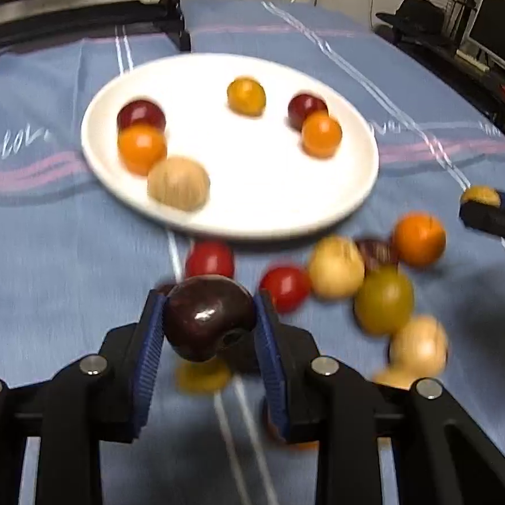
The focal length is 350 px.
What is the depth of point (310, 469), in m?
0.141
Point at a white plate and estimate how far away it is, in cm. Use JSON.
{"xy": [269, 190], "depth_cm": 27.5}
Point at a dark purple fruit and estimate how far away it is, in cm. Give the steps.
Location: (208, 312)
Endpoints: (167, 339), (244, 288)
Size in pixels = √((244 − 167)² + (339 − 288)²) = 92 px
Actual size ≈ 3.1 cm
Distance from the camera = focal length × actual size / size in pixels = 350 × 3.1 / 92 = 11.8 cm
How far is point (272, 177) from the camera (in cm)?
28.6
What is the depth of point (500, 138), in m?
0.392
